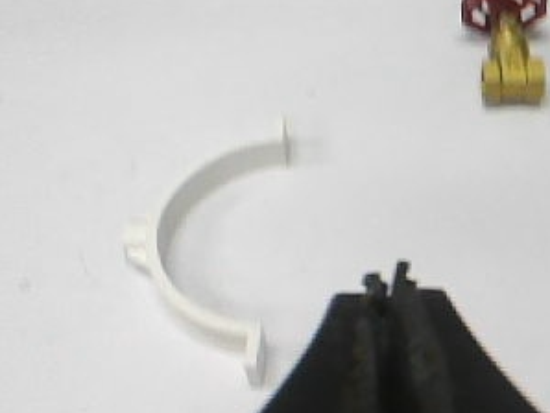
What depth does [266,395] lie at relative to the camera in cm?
40.3

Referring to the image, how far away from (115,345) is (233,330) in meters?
0.06

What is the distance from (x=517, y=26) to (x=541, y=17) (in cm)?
2.4

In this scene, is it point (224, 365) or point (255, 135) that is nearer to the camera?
point (224, 365)

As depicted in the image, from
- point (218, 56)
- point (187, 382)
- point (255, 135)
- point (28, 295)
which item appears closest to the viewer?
point (187, 382)

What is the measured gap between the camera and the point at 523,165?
18.40 inches

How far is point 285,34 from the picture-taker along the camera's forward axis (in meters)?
0.56

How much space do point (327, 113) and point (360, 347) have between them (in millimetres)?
407

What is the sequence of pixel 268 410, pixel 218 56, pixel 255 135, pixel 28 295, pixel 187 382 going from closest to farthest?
1. pixel 268 410
2. pixel 187 382
3. pixel 28 295
4. pixel 255 135
5. pixel 218 56

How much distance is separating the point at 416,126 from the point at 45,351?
22.0 centimetres

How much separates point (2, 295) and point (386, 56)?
247mm

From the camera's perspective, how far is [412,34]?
544 mm

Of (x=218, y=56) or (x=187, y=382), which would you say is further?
(x=218, y=56)

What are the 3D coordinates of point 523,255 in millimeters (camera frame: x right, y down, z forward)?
(120, 24, 432)

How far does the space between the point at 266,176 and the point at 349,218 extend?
54 millimetres

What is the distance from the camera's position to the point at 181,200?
1.546 ft

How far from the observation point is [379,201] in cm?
46.3

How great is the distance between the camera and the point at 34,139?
1.704ft

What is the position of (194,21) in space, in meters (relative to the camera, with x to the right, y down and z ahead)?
(-0.050, -0.117, 0.573)

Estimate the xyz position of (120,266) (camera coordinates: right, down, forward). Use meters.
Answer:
(-0.074, 0.029, 0.457)

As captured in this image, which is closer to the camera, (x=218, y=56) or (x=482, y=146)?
(x=482, y=146)

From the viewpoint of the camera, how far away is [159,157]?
19.71 inches

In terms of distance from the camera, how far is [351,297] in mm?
127
